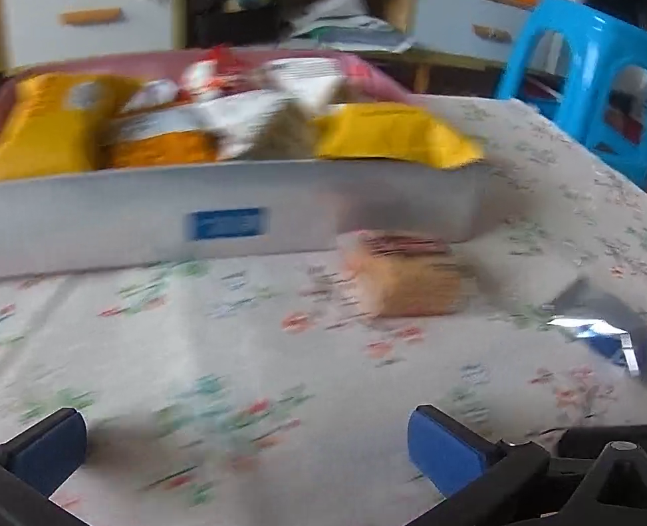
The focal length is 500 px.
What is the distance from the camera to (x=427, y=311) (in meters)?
0.198

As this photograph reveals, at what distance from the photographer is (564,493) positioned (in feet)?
0.271

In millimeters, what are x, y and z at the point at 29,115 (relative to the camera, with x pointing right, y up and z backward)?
(-126, 67, -183)

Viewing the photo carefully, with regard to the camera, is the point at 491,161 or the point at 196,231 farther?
the point at 491,161

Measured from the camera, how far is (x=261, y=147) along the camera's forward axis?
0.195 m

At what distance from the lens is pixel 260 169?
0.624 ft

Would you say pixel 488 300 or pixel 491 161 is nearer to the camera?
pixel 488 300

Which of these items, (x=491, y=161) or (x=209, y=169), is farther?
(x=491, y=161)

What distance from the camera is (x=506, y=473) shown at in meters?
0.084

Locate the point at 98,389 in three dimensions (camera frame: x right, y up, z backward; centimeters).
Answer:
(-7.5, -4.3, -15.1)

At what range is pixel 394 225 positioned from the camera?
0.227 meters

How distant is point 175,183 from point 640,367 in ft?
0.691

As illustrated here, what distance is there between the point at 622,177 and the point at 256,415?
0.398 m

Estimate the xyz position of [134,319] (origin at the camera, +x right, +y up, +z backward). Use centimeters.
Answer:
(-7.2, -2.1, -17.9)

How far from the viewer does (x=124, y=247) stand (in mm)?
193

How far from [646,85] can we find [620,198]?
1399 millimetres

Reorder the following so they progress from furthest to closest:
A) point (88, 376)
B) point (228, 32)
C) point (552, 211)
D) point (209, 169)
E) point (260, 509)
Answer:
point (228, 32) > point (552, 211) > point (209, 169) > point (88, 376) > point (260, 509)

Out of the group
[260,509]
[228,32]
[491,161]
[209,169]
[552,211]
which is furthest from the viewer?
[228,32]

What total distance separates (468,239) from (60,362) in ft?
0.663

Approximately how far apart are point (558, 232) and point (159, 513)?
264mm

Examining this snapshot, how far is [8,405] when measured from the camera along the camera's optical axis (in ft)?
0.456

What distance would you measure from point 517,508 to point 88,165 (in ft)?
0.622

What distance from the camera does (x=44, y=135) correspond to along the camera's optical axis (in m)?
0.180
